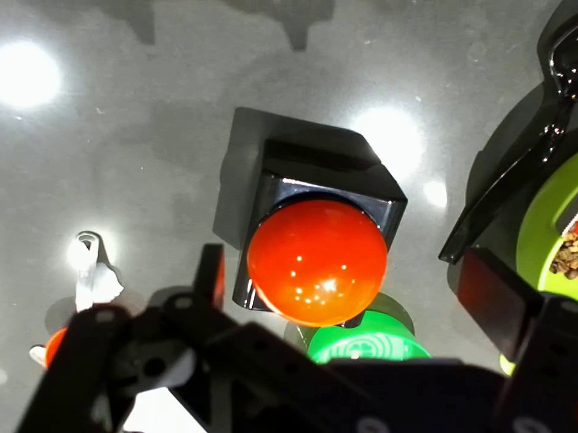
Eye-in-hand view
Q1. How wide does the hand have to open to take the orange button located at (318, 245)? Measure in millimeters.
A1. about 85mm

